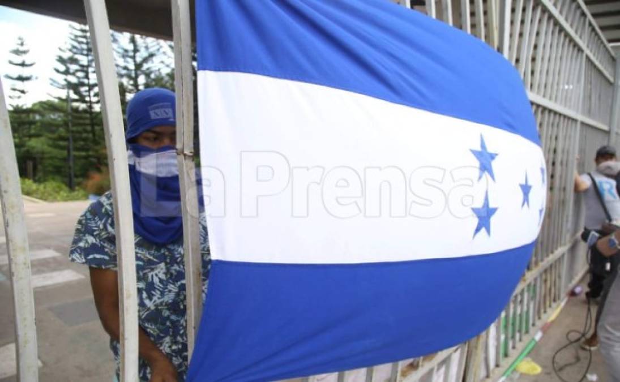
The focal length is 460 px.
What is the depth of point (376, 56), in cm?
162.8
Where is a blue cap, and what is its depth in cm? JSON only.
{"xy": [150, 111], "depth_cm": 165.9}
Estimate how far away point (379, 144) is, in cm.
155.9
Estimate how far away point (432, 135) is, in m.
1.747
